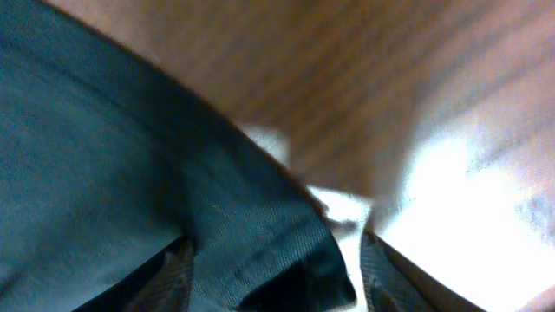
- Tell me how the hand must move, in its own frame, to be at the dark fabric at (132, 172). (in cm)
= left: 4.4 / up: 3.0 / forward: 0.5
